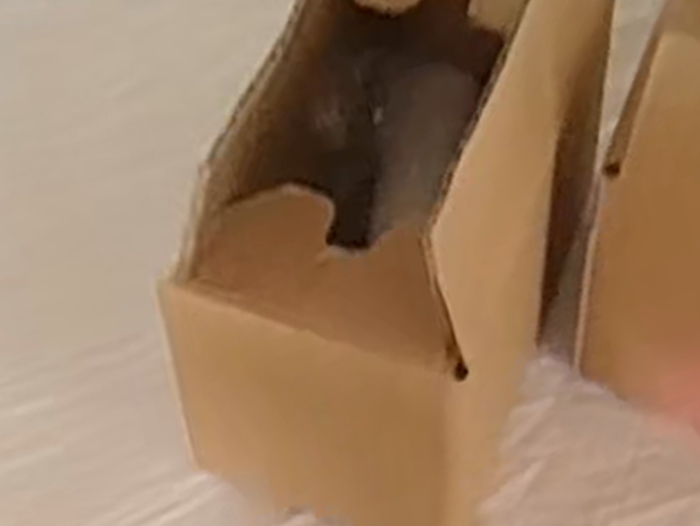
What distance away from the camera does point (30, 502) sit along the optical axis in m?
0.50

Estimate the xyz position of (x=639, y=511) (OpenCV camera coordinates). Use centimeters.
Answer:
(10.0, 8.5, 47.7)

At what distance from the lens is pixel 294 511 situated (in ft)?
1.61

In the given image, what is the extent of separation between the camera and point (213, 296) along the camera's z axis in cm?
40.7

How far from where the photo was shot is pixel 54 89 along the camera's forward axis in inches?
24.69

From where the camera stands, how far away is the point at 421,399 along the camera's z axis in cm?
40.1

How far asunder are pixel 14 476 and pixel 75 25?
0.23 m

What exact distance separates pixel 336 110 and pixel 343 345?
0.409ft

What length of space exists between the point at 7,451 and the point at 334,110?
167mm

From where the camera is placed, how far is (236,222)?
42.4 centimetres

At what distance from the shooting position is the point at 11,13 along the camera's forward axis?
649 mm

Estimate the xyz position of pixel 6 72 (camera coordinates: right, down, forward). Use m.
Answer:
(-0.149, -0.083, 0.630)

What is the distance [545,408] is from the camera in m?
0.50

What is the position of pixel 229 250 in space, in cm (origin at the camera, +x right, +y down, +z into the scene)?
(-3.5, -0.4, 41.5)

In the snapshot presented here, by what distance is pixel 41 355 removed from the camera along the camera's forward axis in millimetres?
544

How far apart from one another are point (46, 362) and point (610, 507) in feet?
0.71
